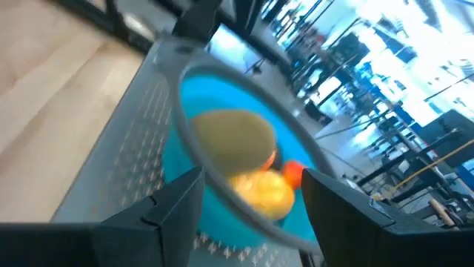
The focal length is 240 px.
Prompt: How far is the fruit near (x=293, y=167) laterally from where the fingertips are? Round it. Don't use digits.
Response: Right: two inches.

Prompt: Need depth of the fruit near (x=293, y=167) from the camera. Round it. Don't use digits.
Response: Ten inches.

